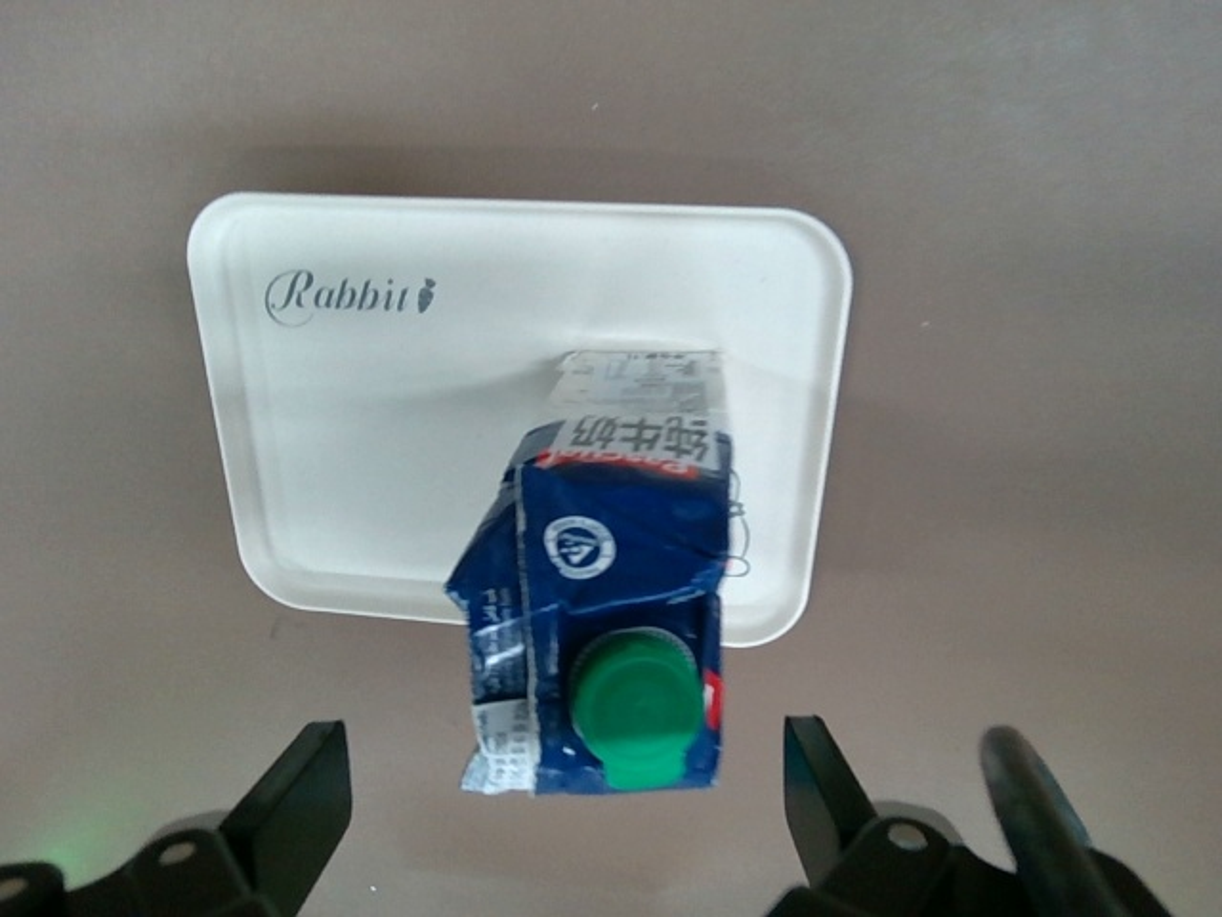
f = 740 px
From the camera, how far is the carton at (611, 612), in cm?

Approximately 17.3 cm.

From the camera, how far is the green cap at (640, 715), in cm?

Approximately 17.0 cm.

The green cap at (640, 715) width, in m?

It's about 0.031 m across.

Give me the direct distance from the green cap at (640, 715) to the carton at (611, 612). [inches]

About 1.0 in.

